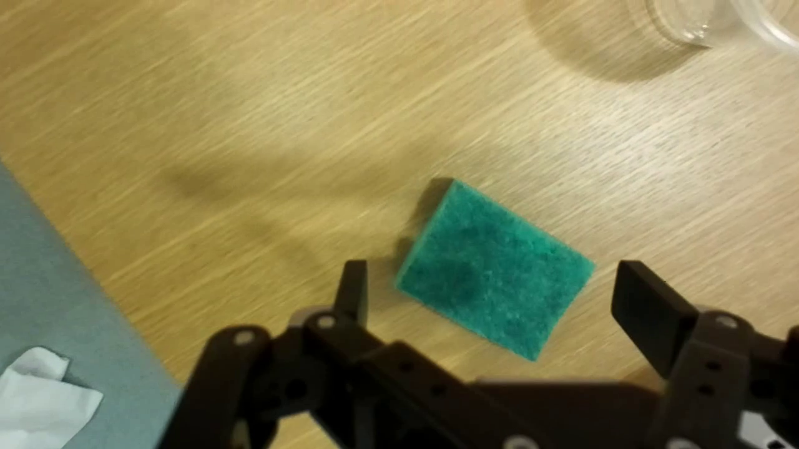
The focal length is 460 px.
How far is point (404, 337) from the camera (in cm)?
25.0
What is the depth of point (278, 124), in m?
0.225
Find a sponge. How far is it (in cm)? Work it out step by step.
Location: (496, 272)
Endpoints: (414, 225), (562, 314)
Size in pixels = √((562 − 414)² + (314 − 225)²) = 173 px
Physical size ≈ 8.8 cm
Depth = focal length × physical size ÷ size in pixels = 460 × 8.8 ÷ 173 = 23.4 cm
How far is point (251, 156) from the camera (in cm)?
22.7
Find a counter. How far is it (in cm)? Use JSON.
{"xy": [262, 94], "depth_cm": 22.2}
